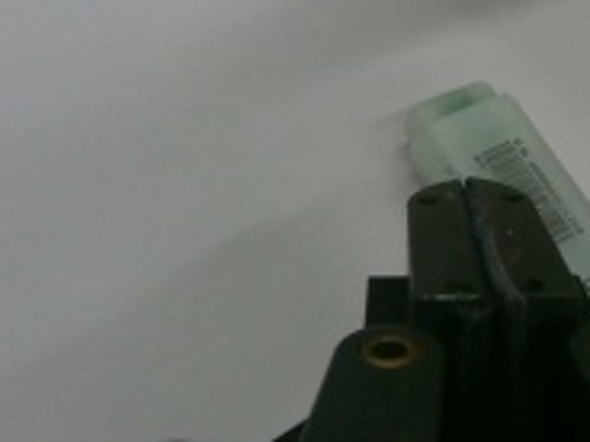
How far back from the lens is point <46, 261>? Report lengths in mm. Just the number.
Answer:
140
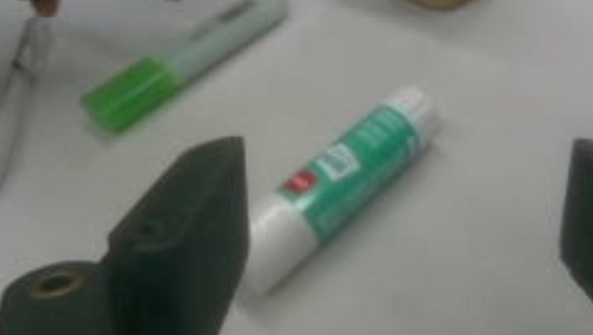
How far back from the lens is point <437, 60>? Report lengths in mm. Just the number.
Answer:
259
